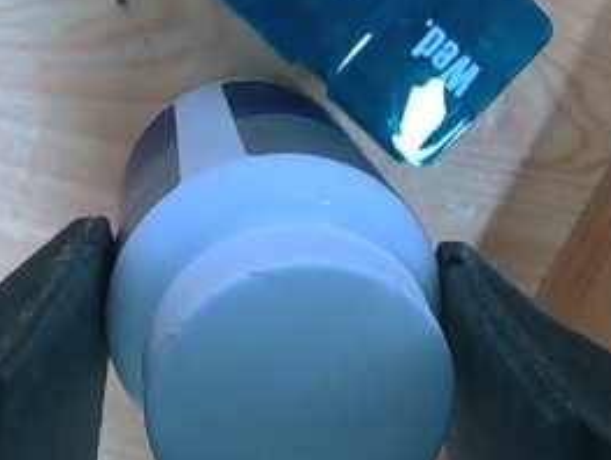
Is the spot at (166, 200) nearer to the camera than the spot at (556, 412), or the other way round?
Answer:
the spot at (556, 412)
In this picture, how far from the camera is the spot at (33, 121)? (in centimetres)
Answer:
~18.2 centimeters
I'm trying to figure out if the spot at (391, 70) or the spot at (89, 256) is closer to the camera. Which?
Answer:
the spot at (89, 256)
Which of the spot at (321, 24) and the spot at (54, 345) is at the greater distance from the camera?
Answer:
the spot at (321, 24)
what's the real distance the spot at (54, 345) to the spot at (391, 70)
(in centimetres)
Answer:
~9.2 centimeters
